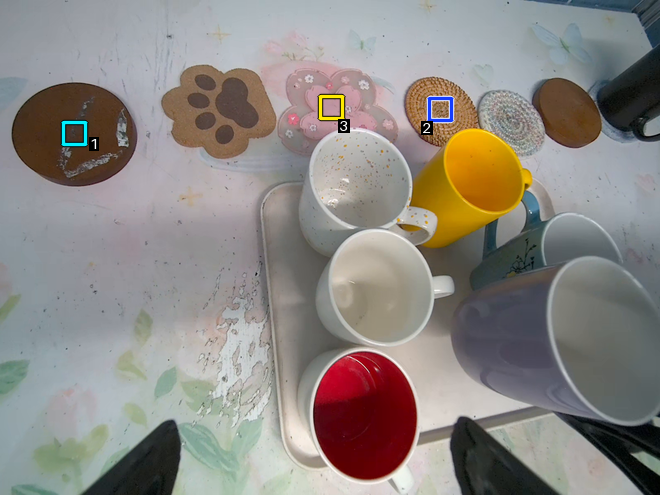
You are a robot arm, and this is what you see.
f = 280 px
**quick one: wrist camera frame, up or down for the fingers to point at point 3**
Up

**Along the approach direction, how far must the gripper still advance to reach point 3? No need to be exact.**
34cm

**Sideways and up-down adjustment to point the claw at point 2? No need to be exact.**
Right by 17cm; up by 9cm

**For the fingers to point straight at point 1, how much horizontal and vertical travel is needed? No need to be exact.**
Left by 25cm; up by 7cm

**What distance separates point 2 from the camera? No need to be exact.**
38cm

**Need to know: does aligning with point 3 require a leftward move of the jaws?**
No

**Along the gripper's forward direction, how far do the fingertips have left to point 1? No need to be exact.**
24cm

